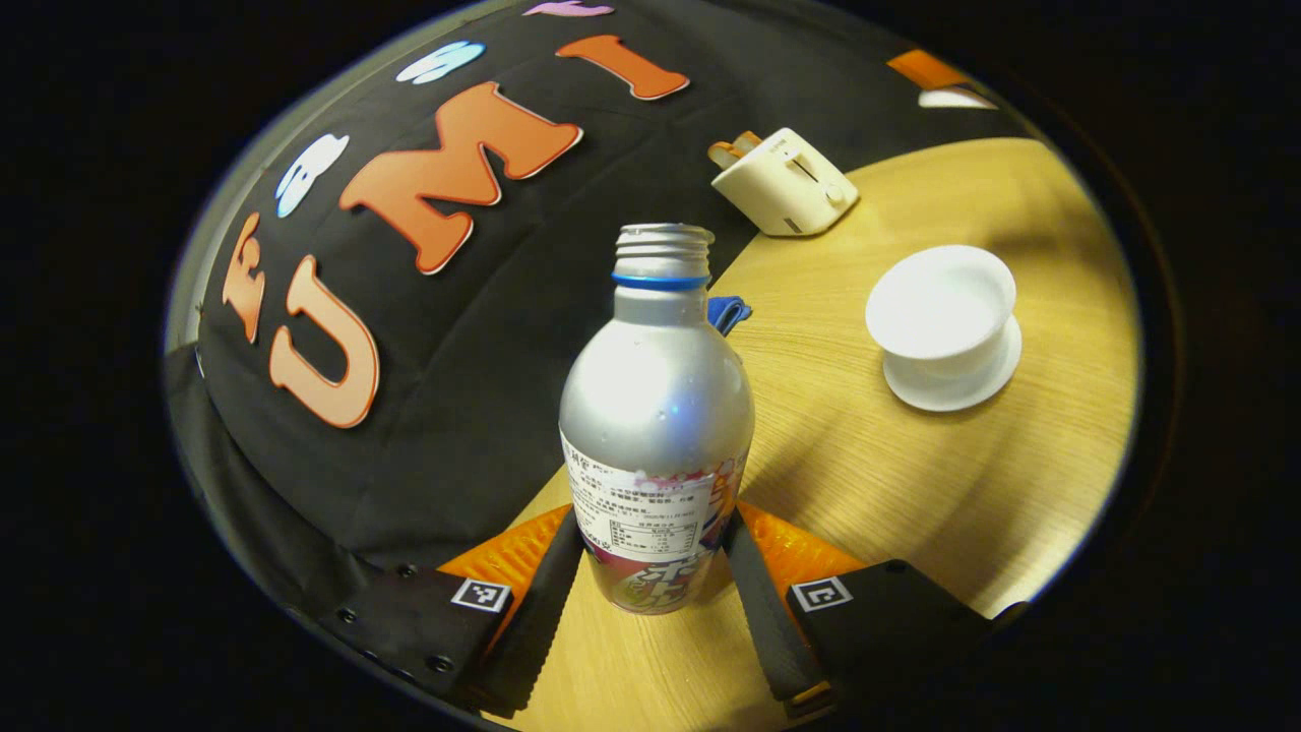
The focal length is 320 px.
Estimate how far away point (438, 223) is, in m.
0.347
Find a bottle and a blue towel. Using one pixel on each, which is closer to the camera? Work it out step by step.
Bottle: at (657, 403), depth ≈ 7.8 cm
Blue towel: at (729, 311), depth ≈ 36.9 cm
Compare the depths: 7.8 < 36.9
Closer to the camera: bottle
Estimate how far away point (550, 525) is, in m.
0.114
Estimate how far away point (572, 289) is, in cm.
45.0
